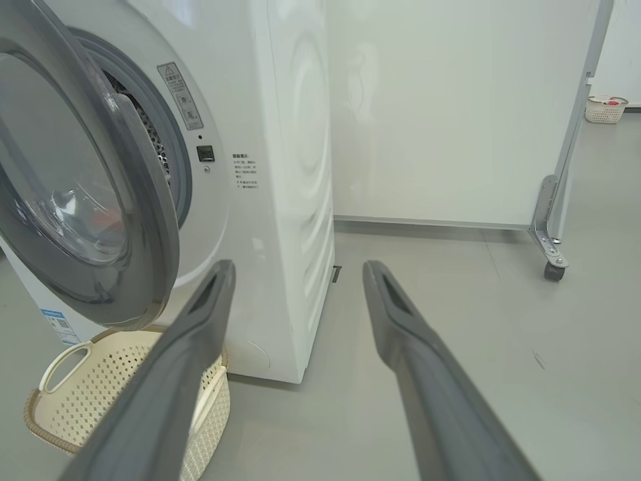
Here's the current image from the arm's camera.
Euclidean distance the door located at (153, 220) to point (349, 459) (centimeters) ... 45.7
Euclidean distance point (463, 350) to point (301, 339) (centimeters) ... 33.8
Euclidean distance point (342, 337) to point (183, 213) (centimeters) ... 44.2
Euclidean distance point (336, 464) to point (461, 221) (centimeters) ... 77.4
